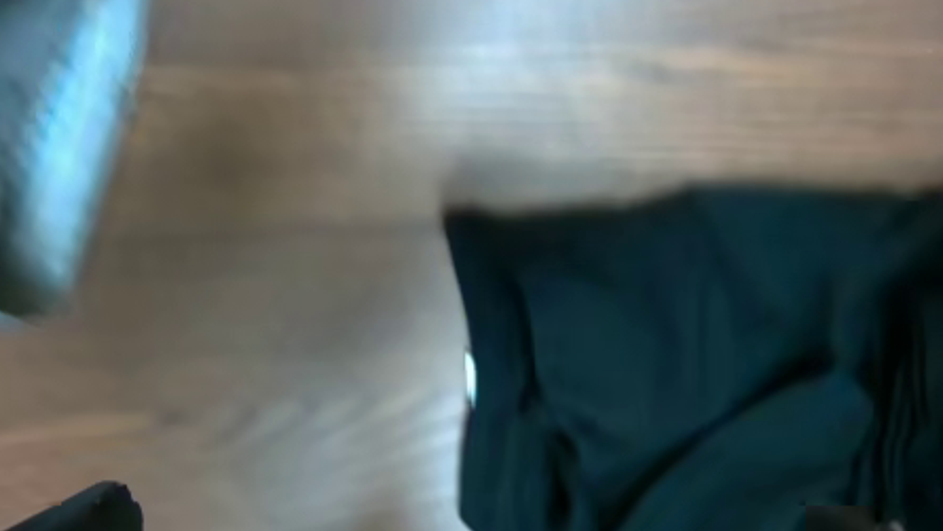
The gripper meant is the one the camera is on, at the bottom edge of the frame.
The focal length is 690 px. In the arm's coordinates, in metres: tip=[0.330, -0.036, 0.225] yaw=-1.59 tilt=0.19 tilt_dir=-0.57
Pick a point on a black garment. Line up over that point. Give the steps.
Black garment: at (760, 352)
Where the gripper would land: (417, 205)
Error right in the image ~ 0.169 m
Error up in the image ~ -0.072 m
Image right, in the arm's axes = (cos(yaw), sin(yaw)) = (cos(-1.59), sin(-1.59)) = (-0.019, -1.000)
Image up, in the arm's axes = (-sin(yaw), cos(yaw)) = (1.000, -0.019)
Move = error right * image right + error up * image up = 0.169 * (-0.019, -1.000) + (-0.072) * (1.000, -0.019) = (-0.075, -0.168) m
New position = tip + move = (0.330, -0.036) + (-0.075, -0.168) = (0.255, -0.204) m
Length of the move = sqrt((-0.075)**2 + (-0.168)**2) = 0.184 m
Lined up to begin with (within 0.02 m)? 0.184 >= 0.02, so no
